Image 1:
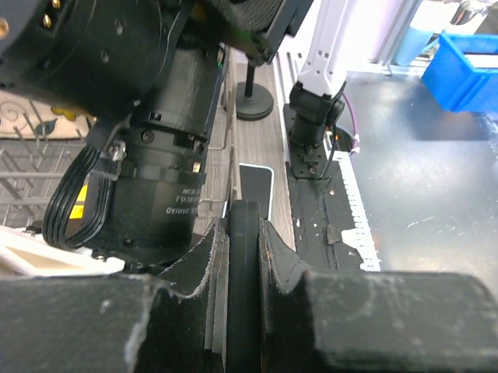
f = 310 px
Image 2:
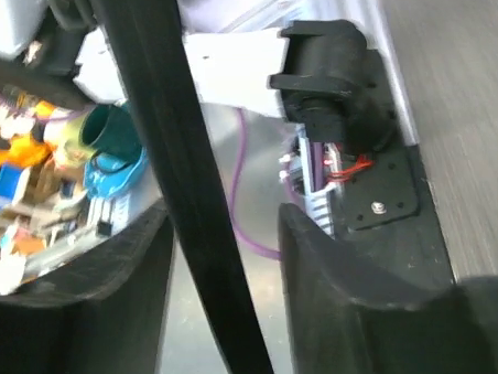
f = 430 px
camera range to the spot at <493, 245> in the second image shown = 0.339 metres
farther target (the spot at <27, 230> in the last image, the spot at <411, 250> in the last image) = The spot at <27, 230> in the last image
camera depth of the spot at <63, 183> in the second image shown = 2.538 metres
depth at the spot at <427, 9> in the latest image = 0.456 metres
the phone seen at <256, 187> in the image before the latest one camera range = 0.521 metres
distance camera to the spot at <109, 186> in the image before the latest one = 0.135 metres
